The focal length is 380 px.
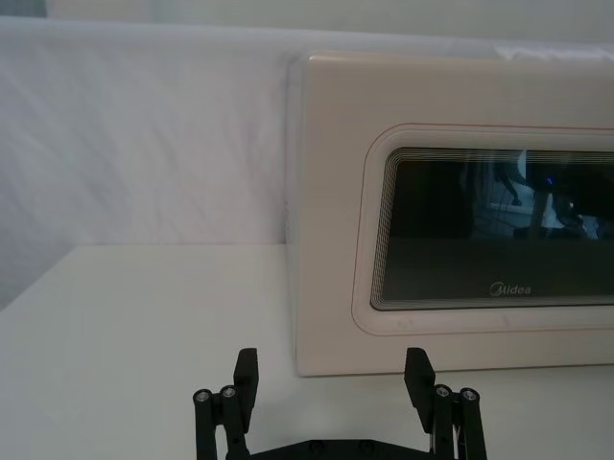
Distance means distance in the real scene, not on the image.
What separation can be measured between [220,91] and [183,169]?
0.382ft

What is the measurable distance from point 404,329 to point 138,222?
414 millimetres

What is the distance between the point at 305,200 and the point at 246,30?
1.066 ft

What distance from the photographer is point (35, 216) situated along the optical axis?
516mm

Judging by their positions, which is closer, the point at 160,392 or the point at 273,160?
the point at 160,392

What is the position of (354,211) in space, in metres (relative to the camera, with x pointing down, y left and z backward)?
(-0.012, -0.028, -0.246)

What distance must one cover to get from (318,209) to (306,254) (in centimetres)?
3.2

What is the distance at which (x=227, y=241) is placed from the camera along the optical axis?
57.1 cm

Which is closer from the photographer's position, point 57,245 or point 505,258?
point 505,258

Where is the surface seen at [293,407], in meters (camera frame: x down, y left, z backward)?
(0.141, 0.014, -0.301)

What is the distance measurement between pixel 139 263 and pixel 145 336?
15.5 cm

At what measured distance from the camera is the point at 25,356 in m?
0.337

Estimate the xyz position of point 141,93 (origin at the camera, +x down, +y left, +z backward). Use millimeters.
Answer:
(-172, 212, -475)

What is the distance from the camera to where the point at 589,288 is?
0.304 m

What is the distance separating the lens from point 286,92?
19.46 inches

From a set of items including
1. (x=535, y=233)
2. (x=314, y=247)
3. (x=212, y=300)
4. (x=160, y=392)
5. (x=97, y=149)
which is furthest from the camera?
(x=97, y=149)

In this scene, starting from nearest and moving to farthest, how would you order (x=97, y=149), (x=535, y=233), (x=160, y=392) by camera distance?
1. (x=535, y=233)
2. (x=160, y=392)
3. (x=97, y=149)

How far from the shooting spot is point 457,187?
0.255 meters

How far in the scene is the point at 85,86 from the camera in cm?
46.3

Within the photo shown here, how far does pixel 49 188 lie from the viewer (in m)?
0.505

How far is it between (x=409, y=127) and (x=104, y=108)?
1.362 feet

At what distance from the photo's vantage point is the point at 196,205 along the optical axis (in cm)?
54.5
